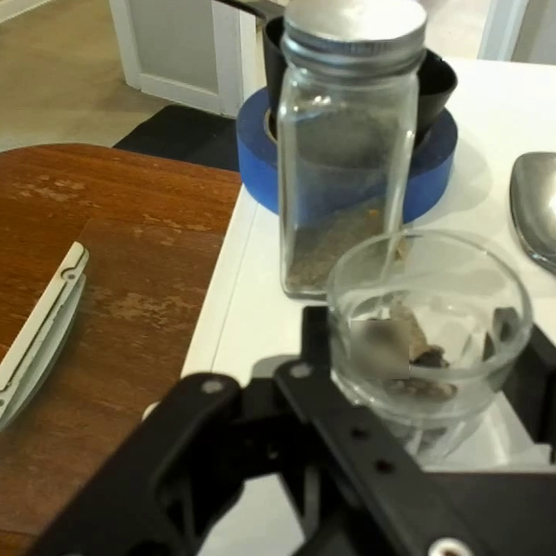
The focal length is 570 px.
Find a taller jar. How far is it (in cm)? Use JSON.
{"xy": [352, 39], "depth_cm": 15.4}
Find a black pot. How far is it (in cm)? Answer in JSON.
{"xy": [438, 78], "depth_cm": 24.9}
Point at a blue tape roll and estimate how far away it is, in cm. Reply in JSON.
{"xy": [431, 163], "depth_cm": 25.2}
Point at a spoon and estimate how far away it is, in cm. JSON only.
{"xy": [551, 201], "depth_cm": 24.7}
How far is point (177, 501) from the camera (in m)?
0.092
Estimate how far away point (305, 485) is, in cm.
10.7
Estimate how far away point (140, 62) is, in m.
2.312
